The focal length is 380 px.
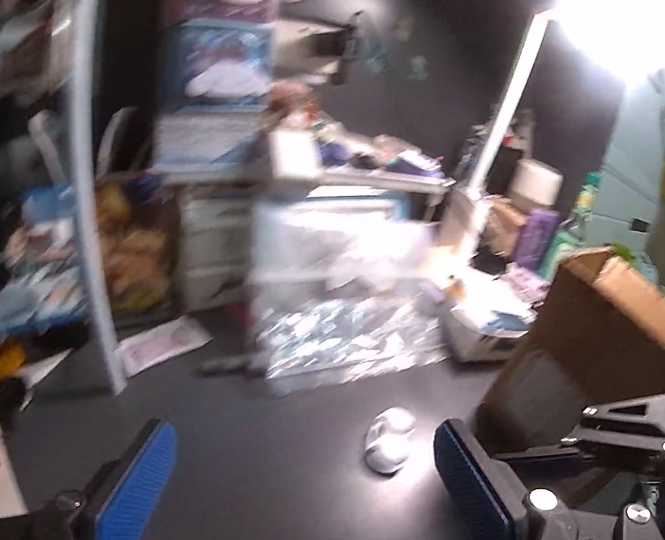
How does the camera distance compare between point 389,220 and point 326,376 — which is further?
point 389,220

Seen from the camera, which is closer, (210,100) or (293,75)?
(210,100)

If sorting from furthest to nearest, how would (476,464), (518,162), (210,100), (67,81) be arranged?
1. (518,162)
2. (210,100)
3. (67,81)
4. (476,464)

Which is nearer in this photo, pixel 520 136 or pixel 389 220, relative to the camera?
pixel 389 220

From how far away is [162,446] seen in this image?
94 millimetres

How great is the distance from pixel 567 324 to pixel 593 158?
1.646ft

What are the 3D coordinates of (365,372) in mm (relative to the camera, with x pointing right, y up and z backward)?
(33, -100, -359)

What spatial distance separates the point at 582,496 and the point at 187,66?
522 mm

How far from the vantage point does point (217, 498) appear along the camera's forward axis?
22.0 cm

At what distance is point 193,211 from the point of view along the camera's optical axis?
1.090ft

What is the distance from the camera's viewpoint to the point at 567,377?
0.855ft

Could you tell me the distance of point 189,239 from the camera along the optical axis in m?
0.343

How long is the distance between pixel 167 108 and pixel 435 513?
1.361ft

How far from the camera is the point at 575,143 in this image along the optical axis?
0.587 meters

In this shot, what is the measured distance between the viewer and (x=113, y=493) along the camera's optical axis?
64 mm

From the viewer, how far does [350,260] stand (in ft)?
1.255

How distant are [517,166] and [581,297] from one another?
495 millimetres

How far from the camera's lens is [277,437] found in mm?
279

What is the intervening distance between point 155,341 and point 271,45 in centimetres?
31.4

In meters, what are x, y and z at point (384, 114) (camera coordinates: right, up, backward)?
(0.087, 0.255, -0.575)

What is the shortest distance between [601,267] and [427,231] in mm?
216

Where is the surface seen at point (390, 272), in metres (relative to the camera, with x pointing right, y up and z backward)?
(0.063, -0.002, -0.410)

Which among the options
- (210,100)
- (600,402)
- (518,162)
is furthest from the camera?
(518,162)
